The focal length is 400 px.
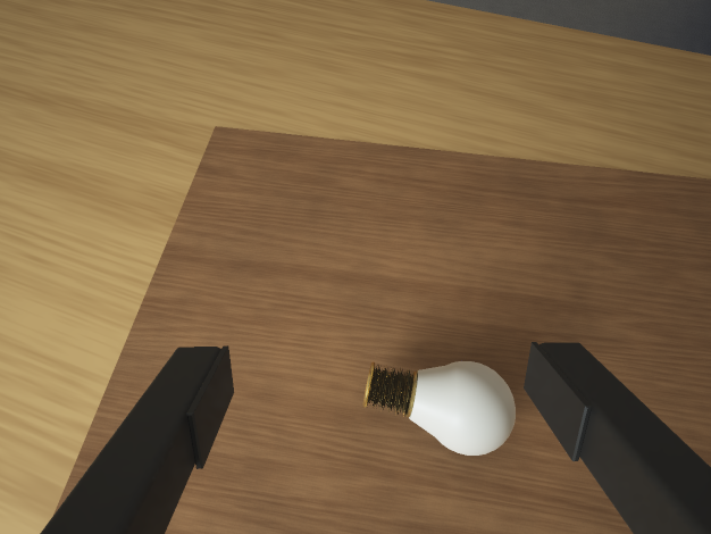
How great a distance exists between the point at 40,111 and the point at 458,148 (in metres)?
0.367

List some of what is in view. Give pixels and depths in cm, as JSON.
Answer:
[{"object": "bulb", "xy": [449, 403], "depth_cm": 19.9}]

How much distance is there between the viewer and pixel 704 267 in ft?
0.909

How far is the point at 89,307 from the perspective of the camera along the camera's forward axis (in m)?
0.273

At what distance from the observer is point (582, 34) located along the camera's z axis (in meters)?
0.391

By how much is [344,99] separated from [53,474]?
0.337 meters

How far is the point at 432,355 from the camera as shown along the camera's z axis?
0.254m

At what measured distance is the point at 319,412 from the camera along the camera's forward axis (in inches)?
9.43

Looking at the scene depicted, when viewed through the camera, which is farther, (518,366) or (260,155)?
(260,155)

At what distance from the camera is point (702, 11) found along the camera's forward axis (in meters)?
1.865

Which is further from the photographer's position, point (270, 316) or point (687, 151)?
point (687, 151)

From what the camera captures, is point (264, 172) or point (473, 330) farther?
point (264, 172)

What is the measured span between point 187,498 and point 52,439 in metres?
0.091

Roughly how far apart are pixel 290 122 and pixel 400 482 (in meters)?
0.285

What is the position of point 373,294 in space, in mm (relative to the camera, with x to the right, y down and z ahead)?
(12, 19, 272)

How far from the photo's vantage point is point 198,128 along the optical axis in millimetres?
344

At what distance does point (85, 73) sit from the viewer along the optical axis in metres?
0.378

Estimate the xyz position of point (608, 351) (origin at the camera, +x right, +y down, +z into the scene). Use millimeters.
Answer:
(160, 53, 253)
